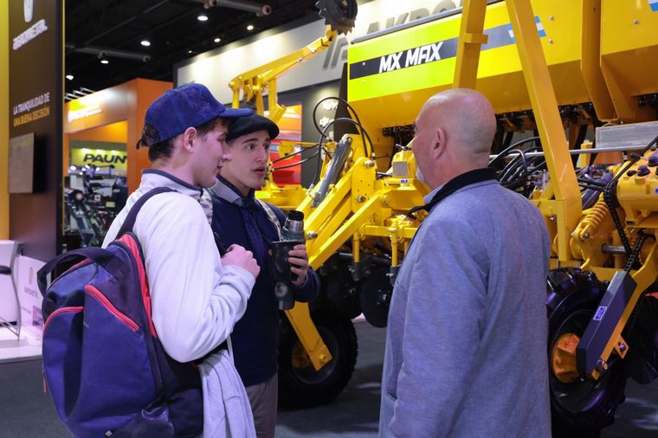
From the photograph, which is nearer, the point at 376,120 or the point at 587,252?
the point at 587,252

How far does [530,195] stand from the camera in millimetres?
4055

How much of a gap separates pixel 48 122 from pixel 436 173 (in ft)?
16.8

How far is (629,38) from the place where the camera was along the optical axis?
3678 millimetres

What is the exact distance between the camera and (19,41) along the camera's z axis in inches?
254

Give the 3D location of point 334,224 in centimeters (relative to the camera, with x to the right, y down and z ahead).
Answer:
(4, 4, 428)

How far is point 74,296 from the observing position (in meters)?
1.34

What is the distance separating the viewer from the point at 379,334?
673 cm

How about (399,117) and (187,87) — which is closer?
(187,87)

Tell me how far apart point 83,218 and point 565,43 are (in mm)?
11073

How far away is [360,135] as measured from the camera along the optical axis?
5301 millimetres

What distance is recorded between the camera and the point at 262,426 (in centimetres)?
211

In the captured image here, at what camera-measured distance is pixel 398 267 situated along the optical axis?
12.8ft

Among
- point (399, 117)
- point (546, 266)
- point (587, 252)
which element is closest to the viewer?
point (546, 266)

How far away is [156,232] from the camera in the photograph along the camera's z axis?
1392 millimetres

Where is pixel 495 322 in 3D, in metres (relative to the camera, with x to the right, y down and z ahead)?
(0.37, 0.23, 1.42)

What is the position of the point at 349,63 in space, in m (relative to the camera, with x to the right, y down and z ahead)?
(0.18, -1.39, 5.78)

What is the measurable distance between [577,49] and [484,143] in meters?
3.06

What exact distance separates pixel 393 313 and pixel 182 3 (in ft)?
51.7

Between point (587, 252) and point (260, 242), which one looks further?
point (587, 252)

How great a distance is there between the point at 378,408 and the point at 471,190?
322cm

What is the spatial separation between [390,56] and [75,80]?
23.3 m

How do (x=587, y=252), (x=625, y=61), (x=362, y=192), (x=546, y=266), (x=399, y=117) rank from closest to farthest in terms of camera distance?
(x=546, y=266)
(x=587, y=252)
(x=625, y=61)
(x=362, y=192)
(x=399, y=117)
